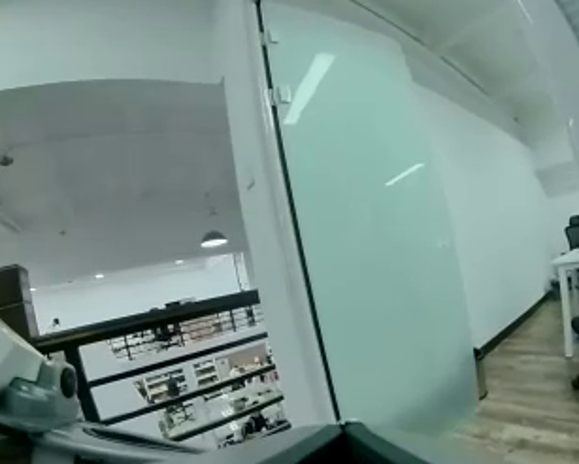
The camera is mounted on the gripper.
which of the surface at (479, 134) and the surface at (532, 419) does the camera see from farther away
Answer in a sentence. The surface at (479, 134) lies farther out.
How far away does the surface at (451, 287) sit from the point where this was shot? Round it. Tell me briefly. About 4 feet.
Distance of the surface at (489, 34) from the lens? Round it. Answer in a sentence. It's 9 feet away.
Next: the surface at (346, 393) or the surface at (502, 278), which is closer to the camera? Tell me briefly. Should be the surface at (346, 393).
